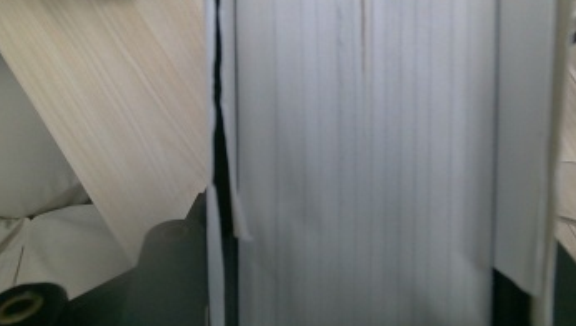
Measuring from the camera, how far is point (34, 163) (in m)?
0.386

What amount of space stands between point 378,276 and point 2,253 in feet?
1.425

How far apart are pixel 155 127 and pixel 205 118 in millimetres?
38

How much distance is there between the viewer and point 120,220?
0.897 ft

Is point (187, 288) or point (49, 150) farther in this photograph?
point (49, 150)

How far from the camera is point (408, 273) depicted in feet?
0.218

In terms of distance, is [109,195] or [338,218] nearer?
[338,218]

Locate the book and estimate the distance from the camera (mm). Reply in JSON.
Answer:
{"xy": [373, 142], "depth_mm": 64}

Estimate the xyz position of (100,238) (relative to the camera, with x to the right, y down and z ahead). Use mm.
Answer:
(-193, 78, 376)

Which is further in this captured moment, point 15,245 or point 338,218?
point 15,245

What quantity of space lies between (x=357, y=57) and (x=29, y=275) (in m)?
0.411

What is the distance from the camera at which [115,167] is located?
272 millimetres

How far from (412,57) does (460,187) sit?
2.5 centimetres

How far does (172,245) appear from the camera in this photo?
0.071 meters

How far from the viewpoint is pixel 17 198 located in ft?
1.283

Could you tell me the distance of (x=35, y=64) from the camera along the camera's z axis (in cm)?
27.3

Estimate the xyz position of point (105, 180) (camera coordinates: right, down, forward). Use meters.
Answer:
(-0.137, 0.013, 0.273)

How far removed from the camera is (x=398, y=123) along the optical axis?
0.064m
